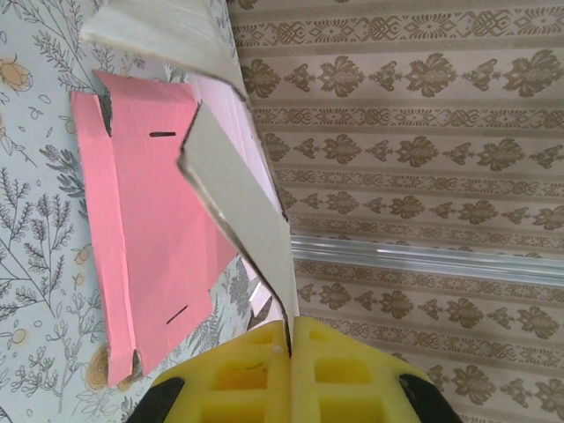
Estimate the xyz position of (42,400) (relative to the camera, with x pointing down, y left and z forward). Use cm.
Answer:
(13.7, 17.6, 24.8)

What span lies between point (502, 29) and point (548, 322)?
0.56 meters

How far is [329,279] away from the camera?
809mm

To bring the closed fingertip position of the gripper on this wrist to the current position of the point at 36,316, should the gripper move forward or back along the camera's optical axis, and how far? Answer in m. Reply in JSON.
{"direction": "forward", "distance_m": 0.143}

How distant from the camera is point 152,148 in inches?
12.41

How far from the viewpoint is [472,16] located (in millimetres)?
446

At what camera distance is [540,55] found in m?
0.46

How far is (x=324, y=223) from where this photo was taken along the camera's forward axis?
80.8cm

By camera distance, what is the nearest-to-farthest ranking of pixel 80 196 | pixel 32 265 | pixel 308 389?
1. pixel 308 389
2. pixel 32 265
3. pixel 80 196

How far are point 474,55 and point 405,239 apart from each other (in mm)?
420

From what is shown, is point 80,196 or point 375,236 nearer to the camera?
point 80,196

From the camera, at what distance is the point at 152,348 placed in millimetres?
340

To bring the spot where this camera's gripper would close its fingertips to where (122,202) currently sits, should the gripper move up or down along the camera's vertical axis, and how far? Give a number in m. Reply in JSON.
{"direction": "up", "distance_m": 0.043}

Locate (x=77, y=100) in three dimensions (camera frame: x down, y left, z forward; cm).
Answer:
(-8.3, 15.4, 25.3)

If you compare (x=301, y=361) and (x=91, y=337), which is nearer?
(x=301, y=361)

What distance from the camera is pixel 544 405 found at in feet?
1.91

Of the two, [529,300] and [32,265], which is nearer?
[32,265]

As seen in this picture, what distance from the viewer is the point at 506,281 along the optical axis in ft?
2.45

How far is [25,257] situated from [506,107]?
2.042 feet

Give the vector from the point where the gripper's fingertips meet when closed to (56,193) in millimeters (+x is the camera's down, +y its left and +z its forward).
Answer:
(-48, 166, 151)

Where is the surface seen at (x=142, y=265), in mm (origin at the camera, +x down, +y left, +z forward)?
(50, 133, 318)

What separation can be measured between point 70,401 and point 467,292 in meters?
0.74

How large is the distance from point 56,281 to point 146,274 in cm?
8.3

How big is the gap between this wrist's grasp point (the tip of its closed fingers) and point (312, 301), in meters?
0.70

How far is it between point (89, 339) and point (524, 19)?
2.001 feet

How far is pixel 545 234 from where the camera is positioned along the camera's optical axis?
2.261 ft

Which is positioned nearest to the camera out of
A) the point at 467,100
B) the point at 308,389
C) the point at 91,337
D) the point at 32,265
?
the point at 308,389
